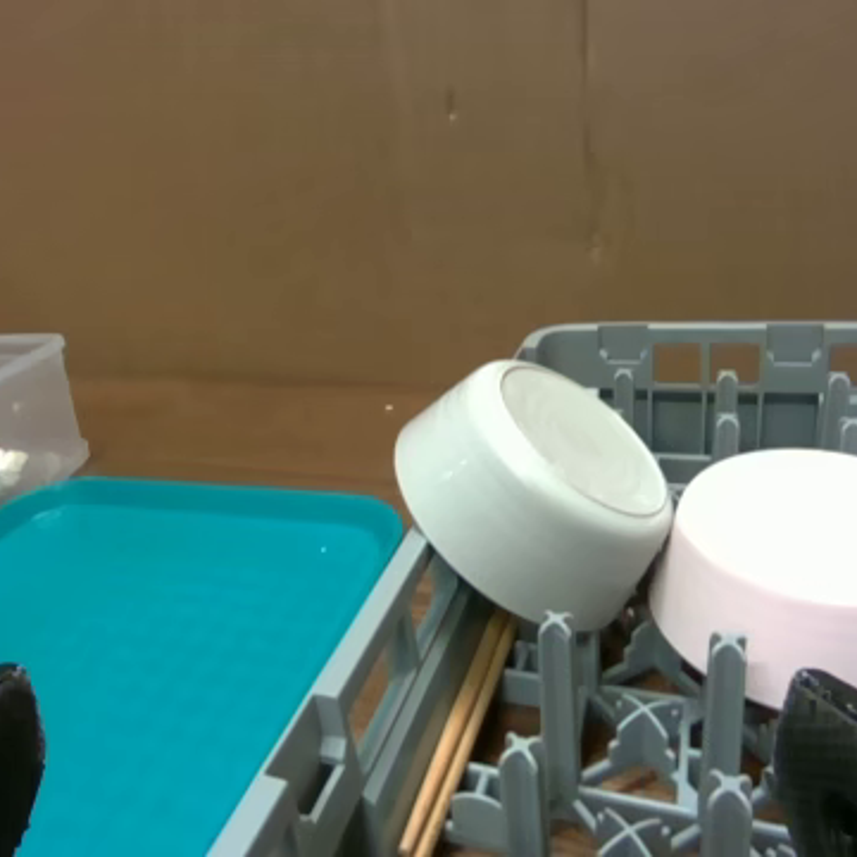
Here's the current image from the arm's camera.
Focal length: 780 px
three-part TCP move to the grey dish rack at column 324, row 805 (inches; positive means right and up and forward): [-1, -4, +3]
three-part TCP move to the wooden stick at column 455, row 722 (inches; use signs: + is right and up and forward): [+1, -6, +6]
